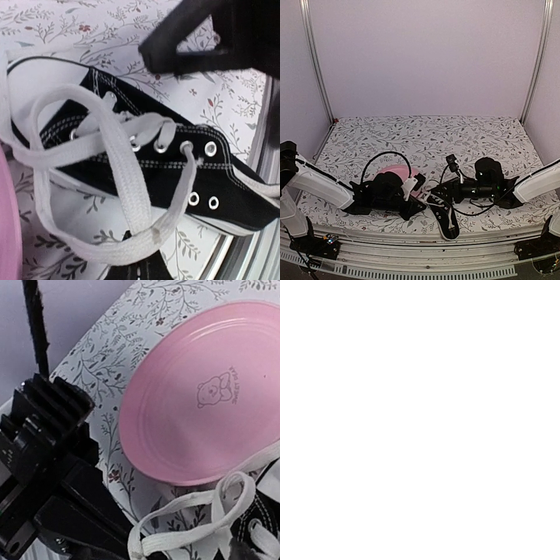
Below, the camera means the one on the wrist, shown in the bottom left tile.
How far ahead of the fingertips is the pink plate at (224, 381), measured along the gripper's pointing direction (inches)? 7.3 in
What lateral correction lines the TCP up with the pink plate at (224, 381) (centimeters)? 6.1 cm right
